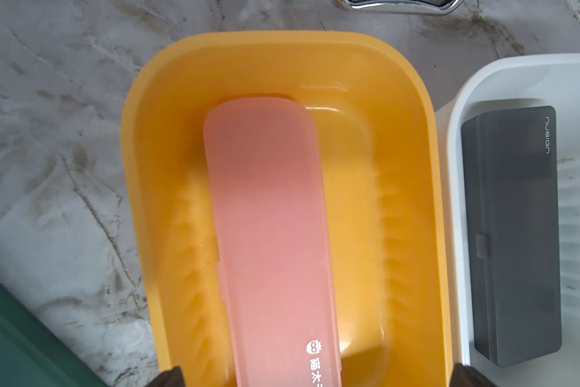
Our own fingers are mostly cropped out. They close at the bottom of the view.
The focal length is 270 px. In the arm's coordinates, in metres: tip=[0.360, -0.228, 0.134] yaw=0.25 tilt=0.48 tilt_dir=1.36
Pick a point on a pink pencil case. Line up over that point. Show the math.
Pink pencil case: pixel (274, 260)
Going straight down, the gripper lands at: (286, 299)
Offset right in the image ≈ -0.008 m
Offset up in the image ≈ 0.026 m
Image right, in the arm's axes = (cos(yaw), sin(yaw)) = (cos(0.25), sin(0.25)) = (0.969, 0.247)
Image up, in the arm's axes = (-sin(yaw), cos(yaw)) = (-0.247, 0.969)
Move = offset right × image right + offset up × image up = -0.008 × (0.969, 0.247) + 0.026 × (-0.247, 0.969) = (-0.014, 0.023) m
Target = tip + move = (0.360, -0.228) + (-0.014, 0.023) = (0.346, -0.205) m
Length of the move = √((-0.014)² + 0.023²) = 0.027 m
Lined up to begin with (within 0.02 m)? 0.027 ≥ 0.02, so no
